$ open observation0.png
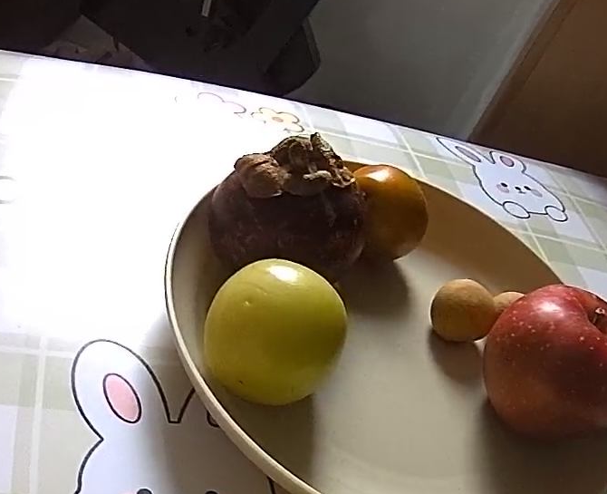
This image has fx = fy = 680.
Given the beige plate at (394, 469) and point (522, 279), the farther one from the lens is point (522, 279).
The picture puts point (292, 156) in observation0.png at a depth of 237mm.
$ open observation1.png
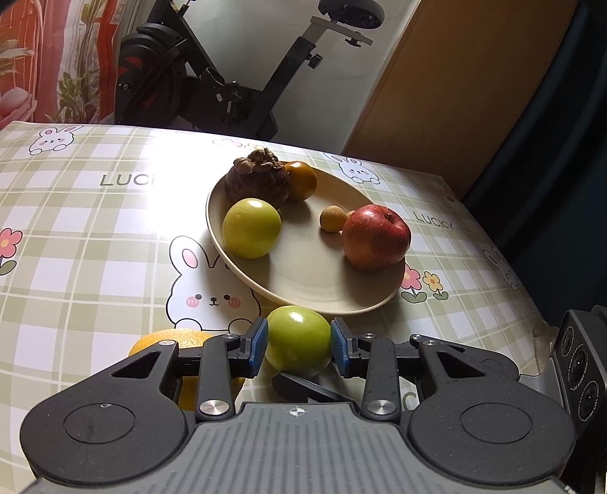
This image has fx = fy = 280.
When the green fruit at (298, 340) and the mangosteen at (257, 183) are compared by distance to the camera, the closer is the green fruit.
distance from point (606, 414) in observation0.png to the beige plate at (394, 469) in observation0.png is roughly 83mm
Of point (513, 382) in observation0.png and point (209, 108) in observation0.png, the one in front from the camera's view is point (513, 382) in observation0.png.
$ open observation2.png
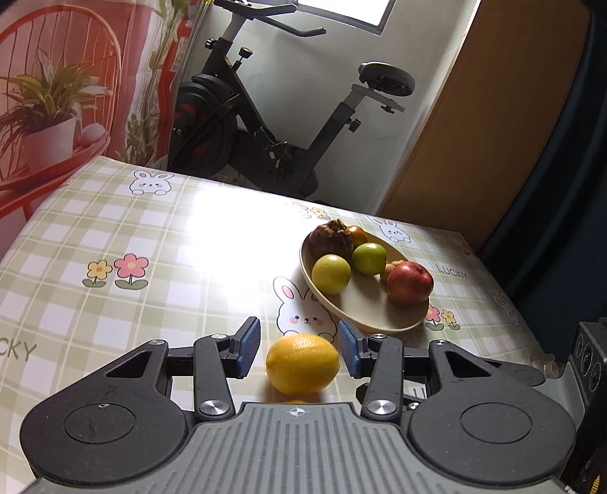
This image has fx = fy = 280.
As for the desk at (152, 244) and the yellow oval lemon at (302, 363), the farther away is the desk.
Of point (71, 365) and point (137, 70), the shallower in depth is point (71, 365).
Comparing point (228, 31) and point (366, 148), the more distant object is point (366, 148).
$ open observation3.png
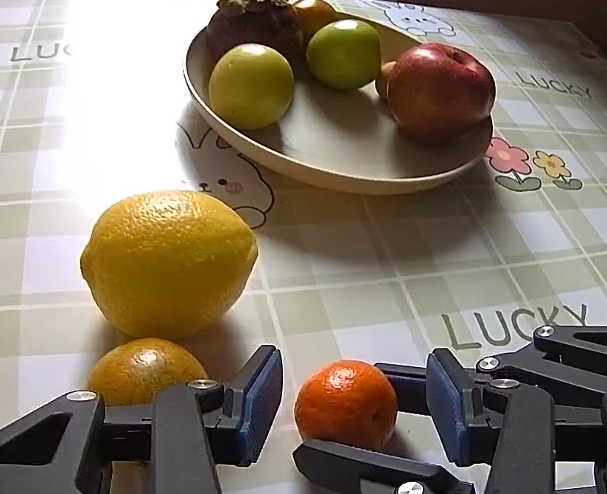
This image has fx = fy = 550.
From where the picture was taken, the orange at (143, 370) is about 159mm away.
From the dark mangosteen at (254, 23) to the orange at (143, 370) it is 222mm.
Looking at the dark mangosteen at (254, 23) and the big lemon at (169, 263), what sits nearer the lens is the big lemon.
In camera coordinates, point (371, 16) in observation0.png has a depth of 1244mm.
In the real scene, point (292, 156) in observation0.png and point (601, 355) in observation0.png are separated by 130mm, point to point.
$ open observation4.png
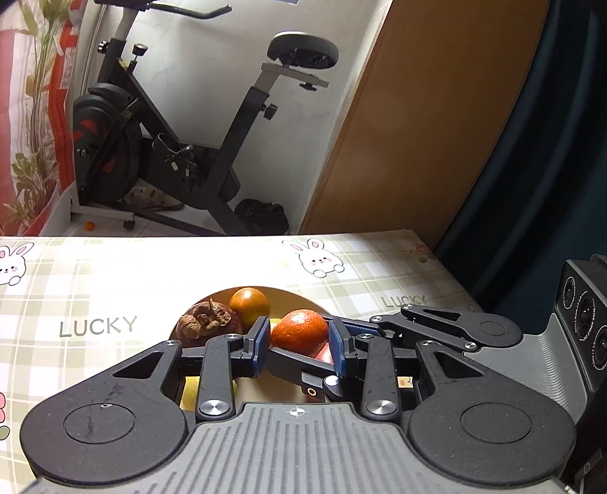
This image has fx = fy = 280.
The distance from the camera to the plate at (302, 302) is 317mm.
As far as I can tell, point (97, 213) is 959mm from the camera.
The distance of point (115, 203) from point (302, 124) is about 860mm.
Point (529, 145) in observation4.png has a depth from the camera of 395mm.
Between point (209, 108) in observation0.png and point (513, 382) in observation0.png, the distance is 234mm.
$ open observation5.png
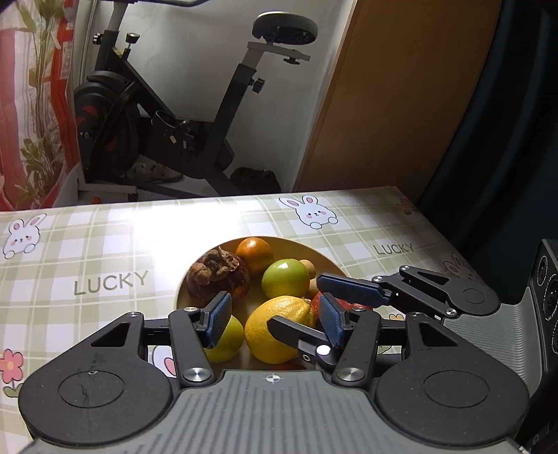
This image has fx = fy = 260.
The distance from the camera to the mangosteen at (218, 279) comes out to 219mm.
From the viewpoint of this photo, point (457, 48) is 334mm away.
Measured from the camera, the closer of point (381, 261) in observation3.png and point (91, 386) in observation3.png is point (91, 386) in observation3.png.
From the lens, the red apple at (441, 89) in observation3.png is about 293mm away.
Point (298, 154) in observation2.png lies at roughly 1070mm from the camera.
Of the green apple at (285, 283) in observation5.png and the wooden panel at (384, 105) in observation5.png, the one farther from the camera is the wooden panel.
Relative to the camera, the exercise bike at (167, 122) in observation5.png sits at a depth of 690mm.
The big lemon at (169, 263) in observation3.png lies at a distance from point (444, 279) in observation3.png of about 144mm.
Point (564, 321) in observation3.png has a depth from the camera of 263mm.
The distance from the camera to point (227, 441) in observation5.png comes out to 39mm.
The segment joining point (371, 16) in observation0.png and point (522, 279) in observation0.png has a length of 1033mm.
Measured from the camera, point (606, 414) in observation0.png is 228mm away.
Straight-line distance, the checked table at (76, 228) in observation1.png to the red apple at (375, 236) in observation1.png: 262mm.
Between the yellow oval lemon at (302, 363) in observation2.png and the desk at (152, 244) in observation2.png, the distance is 234mm.
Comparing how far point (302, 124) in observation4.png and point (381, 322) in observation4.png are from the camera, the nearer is point (381, 322) in observation4.png.
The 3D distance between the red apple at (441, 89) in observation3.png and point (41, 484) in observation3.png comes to 282mm.
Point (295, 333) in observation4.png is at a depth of 157mm.
